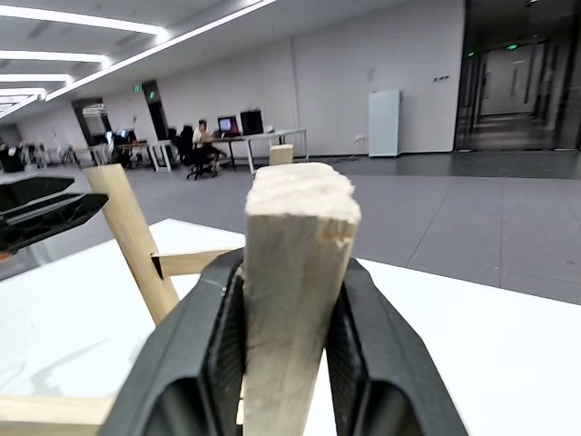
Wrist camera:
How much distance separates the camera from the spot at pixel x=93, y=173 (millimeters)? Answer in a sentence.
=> From the viewpoint of this photo, the spot at pixel x=93, y=173 is 219 millimeters away.
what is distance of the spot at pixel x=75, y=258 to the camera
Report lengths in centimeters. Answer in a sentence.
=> The spot at pixel x=75, y=258 is at a depth of 59 centimeters.
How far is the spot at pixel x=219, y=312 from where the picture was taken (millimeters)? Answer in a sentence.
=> The spot at pixel x=219, y=312 is at a depth of 61 millimeters.
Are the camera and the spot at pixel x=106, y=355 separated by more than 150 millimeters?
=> yep
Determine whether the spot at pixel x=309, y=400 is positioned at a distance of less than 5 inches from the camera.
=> yep
